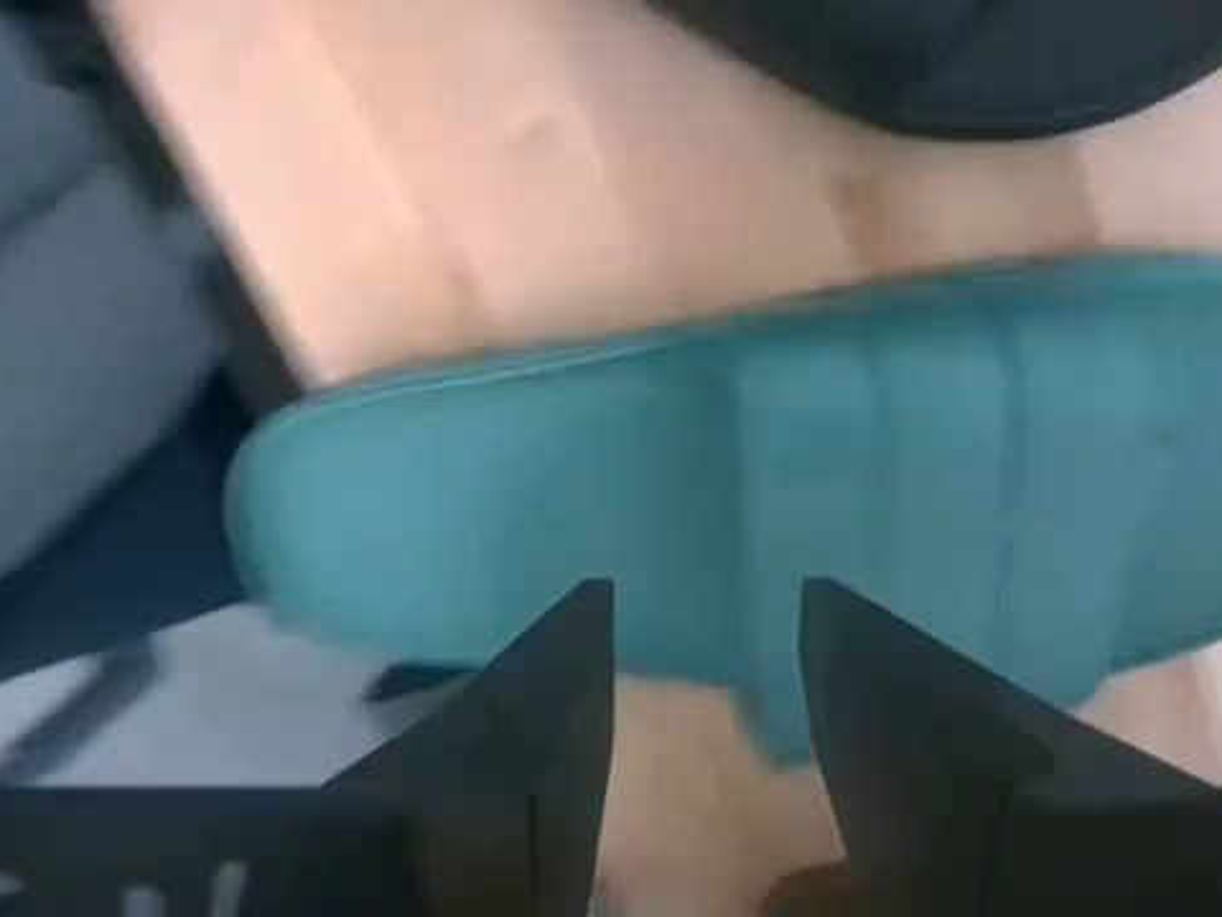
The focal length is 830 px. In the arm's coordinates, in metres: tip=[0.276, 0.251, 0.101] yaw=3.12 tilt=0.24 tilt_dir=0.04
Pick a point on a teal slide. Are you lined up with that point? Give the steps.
Teal slide: at (1080, 449)
Going straight down, the gripper lands at: (762, 464)
Offset right in the picture: about 0.057 m
Offset up in the picture: about 0.005 m
Picture right, in the arm's axes = (cos(yaw), sin(yaw)) = (cos(3.12), sin(3.12)) = (-1.000, 0.022)
Picture up, in the arm's axes = (-sin(yaw), cos(yaw)) = (-0.022, -1.000)
Move = offset right * picture right + offset up * picture up = 0.057 * (-1.000, 0.022) + 0.005 * (-0.022, -1.000) = (-0.057, -0.004) m
Goal = tip + move = (0.276, 0.251) + (-0.057, -0.004) = (0.219, 0.247) m
Length of the move = sqrt((-0.057)^2 + (-0.004)^2) = 0.057 m
Lined up (within 0.02 m)? 0.057 >= 0.02, so no
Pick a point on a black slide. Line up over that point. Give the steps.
Black slide: at (943, 67)
Going straight down, the gripper lands at: (762, 464)
Offset right in the picture: about 0.027 m
Offset up in the picture: about 0.070 m
Picture right, in the arm's axes = (cos(yaw), sin(yaw)) = (cos(3.12), sin(3.12)) = (-1.000, 0.022)
Picture up, in the arm's axes = (-sin(yaw), cos(yaw)) = (-0.022, -1.000)
Move = offset right * picture right + offset up * picture up = 0.027 * (-1.000, 0.022) + 0.070 * (-0.022, -1.000) = (-0.029, -0.069) m
Goal = tip + move = (0.276, 0.251) + (-0.029, -0.069) = (0.247, 0.182) m
Length of the move = sqrt((-0.029)^2 + (-0.069)^2) = 0.075 m
Lined up before the move (within 0.02 m)? 0.075 >= 0.02, so no
